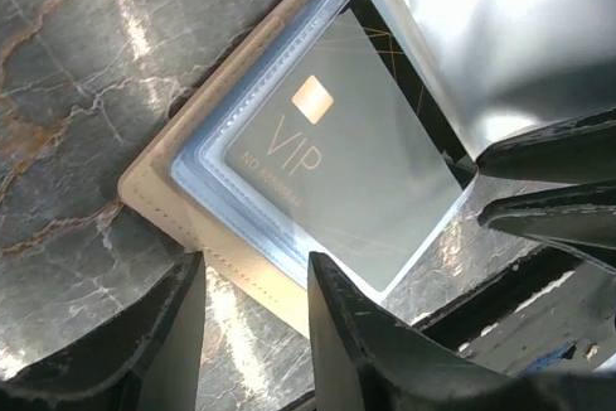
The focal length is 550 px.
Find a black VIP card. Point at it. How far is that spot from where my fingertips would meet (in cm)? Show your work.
Where the fingertips would meet: at (255, 266), depth ≈ 14.9 cm
Black VIP card: at (334, 151), depth ≈ 14.8 cm
Ahead = object depth - fingertip depth = 14.8 - 14.9 = -0.1 cm
Right of the fingertips ≈ 2.1 cm
Down from the fingertips ≈ -3.1 cm
Distance = √(ahead² + right² + down²) = √((-0.1)² + 2.1² + (-3.1)²) = 3.7 cm
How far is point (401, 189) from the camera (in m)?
0.167
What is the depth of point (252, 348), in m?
0.184
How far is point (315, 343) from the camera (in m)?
0.123
